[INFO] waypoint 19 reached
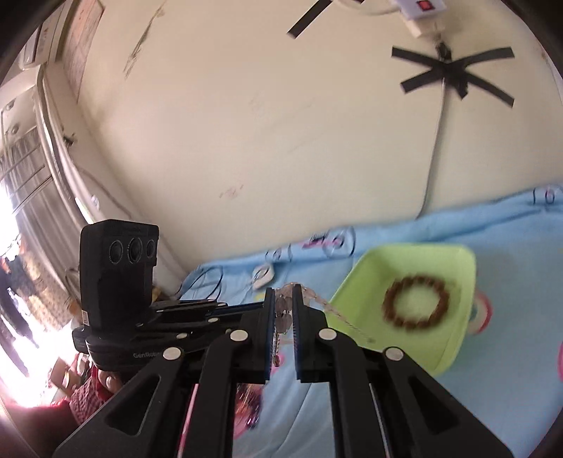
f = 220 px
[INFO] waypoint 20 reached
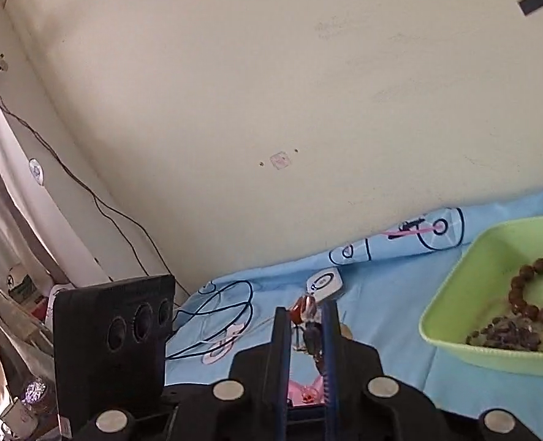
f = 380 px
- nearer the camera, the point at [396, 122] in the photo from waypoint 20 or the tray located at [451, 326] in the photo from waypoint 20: The tray located at [451, 326] in the photo from waypoint 20.
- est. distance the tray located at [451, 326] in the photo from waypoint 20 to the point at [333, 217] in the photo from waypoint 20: 308 mm.
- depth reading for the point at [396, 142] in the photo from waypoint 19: 271 mm.
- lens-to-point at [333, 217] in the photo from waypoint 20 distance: 595 mm.
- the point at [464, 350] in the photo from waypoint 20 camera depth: 248 mm.
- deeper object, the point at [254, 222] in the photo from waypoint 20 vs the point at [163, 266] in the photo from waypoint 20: The point at [163, 266] in the photo from waypoint 20.
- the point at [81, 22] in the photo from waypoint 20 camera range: 667 mm.
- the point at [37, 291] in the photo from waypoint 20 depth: 1605 mm.
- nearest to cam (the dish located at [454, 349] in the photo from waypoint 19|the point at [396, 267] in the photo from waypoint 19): The dish located at [454, 349] in the photo from waypoint 19.
